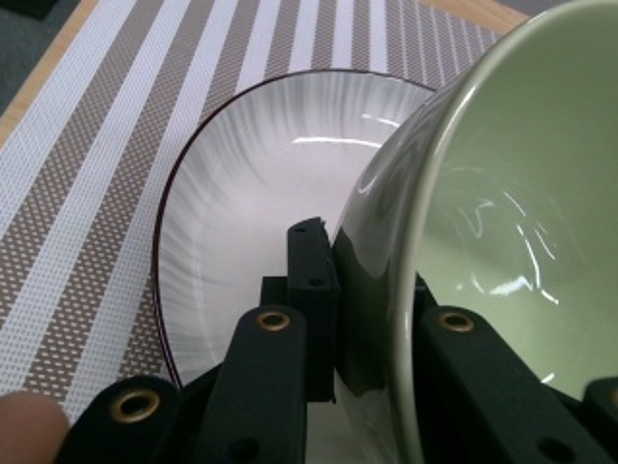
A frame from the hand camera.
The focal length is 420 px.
Input: Determine whether the bowl at (568,223) is positioned at a distance of less than 210 mm from the camera. Write 1 for yes and 0 for no.
Output: 1
Input: In this picture, how far from the camera is the white plate at (259,194)? A rough figure will do.
Output: 157 mm
Input: how about the spot at (130,246), is it farther than 82 mm from the camera
Write 1 for yes and 0 for no.
Output: 1
Input: For this image, determine the depth of the spot at (37,273). A rough figure will do.
Output: 127 mm
Input: 110 mm: is the spot at (333,321) farther than that from the camera? Write 1 for yes and 0 for no.
Output: 0
